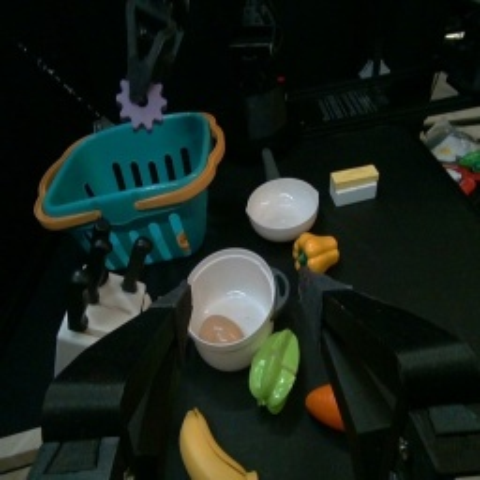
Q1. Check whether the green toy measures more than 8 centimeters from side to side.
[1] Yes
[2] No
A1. [2] No

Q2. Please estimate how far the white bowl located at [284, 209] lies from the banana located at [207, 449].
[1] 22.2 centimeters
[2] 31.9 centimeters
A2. [2] 31.9 centimeters

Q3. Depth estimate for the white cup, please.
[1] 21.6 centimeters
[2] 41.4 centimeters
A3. [2] 41.4 centimeters

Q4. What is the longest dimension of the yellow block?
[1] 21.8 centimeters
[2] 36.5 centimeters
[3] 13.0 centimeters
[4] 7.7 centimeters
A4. [4] 7.7 centimeters

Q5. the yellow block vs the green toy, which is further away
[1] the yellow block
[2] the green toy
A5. [1] the yellow block

